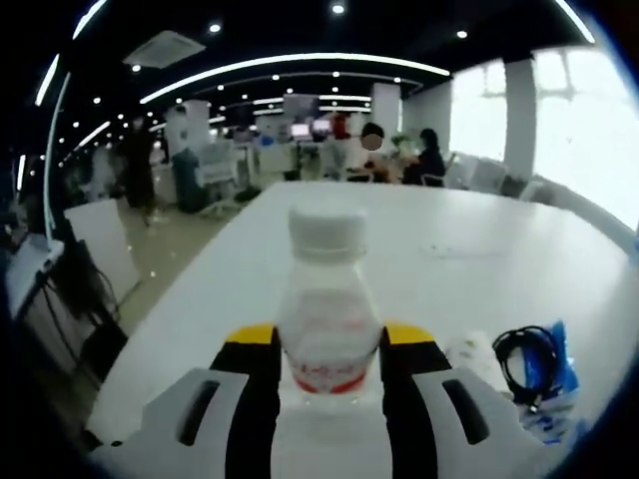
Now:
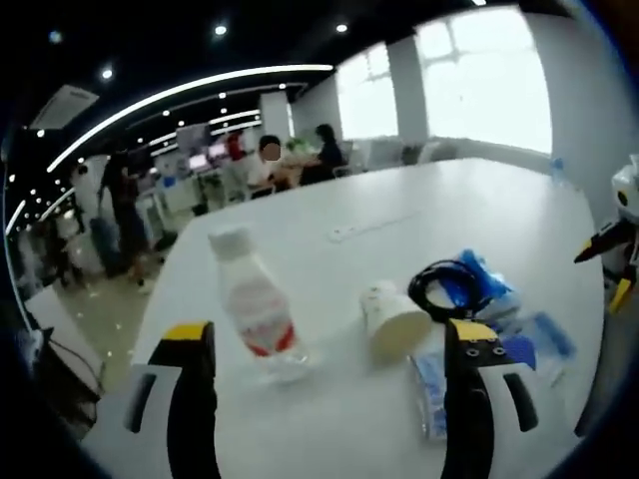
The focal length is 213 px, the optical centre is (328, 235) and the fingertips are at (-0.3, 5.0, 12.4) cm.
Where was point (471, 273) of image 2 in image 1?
[554, 350]
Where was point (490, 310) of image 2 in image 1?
[554, 402]
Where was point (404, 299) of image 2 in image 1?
[497, 367]
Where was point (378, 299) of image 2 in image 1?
[473, 359]
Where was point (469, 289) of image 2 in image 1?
[546, 369]
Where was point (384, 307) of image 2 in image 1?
[476, 371]
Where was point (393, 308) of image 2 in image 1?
[485, 376]
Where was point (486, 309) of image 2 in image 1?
[552, 400]
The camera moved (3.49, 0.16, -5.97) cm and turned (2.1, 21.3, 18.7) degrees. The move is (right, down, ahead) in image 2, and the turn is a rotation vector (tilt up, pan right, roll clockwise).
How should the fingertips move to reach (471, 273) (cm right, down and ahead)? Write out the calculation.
Same point in image 1: (554, 350)
Lens distortion: too large to triangulate
Depth by eye ≈ 26.6 cm
Right of the camera ≈ 21.8 cm
Down from the camera ≈ 5.9 cm
Offset = (right, down, depth) - fingertips = (21.8, 5.9, 26.6) - (-0.3, 5.0, 12.4) = (22.1, 0.9, 14.2) cm
Is that point where the fingertips would close? no
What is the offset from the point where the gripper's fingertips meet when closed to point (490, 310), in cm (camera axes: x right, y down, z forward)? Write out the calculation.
Same point in image 1: (554, 402)
Lens distortion: too large to triangulate
Depth by eye ≈ 19.6 cm
Right of the camera ≈ 20.4 cm
Down from the camera ≈ 9.5 cm
Offset = (right, down, depth) - fingertips = (20.4, 9.5, 19.6) - (-0.3, 5.0, 12.4) = (20.7, 4.5, 7.2) cm
Is that point where the fingertips would close? no
